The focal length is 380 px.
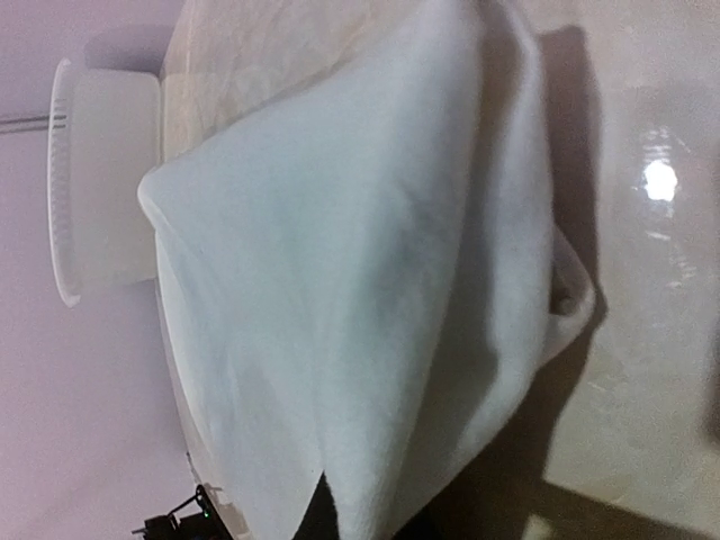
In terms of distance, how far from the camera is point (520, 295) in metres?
0.062

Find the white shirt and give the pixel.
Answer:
[338,246]

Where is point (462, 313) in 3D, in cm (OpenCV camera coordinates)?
(1.8, 0.8, 6.7)

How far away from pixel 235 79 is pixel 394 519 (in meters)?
0.217

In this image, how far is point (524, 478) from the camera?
0.075 m

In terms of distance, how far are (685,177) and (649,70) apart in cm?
1.9

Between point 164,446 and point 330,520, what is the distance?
2.661ft

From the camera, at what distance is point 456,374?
0.068 m

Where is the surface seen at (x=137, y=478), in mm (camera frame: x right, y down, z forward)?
(-476, 447, 635)

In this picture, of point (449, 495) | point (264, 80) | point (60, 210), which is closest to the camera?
point (449, 495)

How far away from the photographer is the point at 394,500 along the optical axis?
0.066 m

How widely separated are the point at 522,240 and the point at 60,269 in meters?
0.479

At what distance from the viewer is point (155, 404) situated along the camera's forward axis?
67.8cm

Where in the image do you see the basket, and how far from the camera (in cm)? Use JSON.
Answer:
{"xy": [101, 180], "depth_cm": 38.2}

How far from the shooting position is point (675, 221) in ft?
0.155

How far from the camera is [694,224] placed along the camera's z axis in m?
0.044

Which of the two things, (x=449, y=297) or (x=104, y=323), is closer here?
(x=449, y=297)

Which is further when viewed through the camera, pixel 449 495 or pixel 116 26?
pixel 116 26

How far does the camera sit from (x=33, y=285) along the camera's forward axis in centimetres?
53.8
